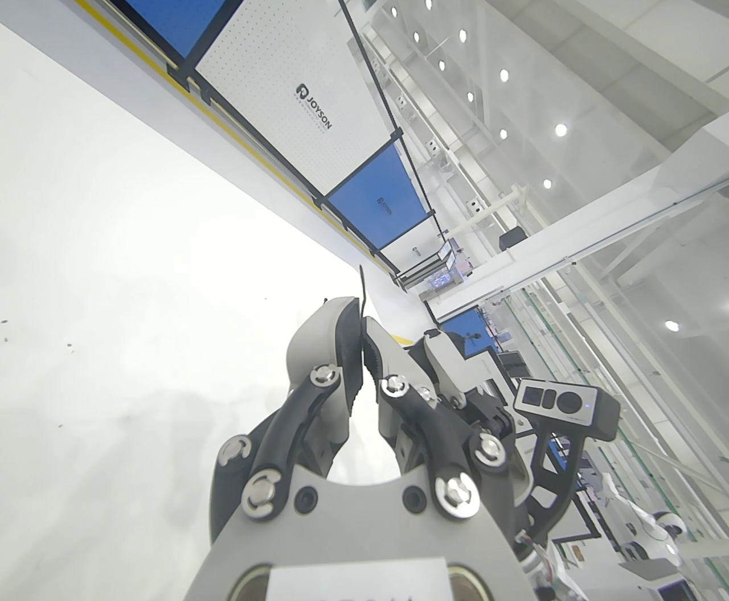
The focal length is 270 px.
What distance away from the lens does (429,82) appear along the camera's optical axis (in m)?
5.241

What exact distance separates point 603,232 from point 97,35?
426.5 centimetres

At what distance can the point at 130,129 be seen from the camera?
0.930ft

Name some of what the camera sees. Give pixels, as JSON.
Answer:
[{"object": "thin black strip", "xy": [364, 287]}]

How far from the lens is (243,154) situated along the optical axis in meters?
1.753

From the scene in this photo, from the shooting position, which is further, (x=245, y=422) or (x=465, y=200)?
(x=465, y=200)

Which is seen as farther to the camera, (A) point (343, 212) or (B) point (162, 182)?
(A) point (343, 212)

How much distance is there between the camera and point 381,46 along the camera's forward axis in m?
5.104

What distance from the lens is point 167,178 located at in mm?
297

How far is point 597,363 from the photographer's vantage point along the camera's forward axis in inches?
166.32

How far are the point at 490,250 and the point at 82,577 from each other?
524.4 cm

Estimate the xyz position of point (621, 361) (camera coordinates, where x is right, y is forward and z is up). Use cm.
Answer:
(412.3, 400.2, -68.7)

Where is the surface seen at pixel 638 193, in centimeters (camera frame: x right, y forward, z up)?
(291.8, 262.8, 131.9)

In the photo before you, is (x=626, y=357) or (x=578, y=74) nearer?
(x=578, y=74)

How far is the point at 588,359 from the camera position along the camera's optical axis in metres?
4.265

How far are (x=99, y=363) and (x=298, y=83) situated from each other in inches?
86.38

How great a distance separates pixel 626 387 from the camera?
13.141 ft

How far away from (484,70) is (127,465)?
6.160 meters
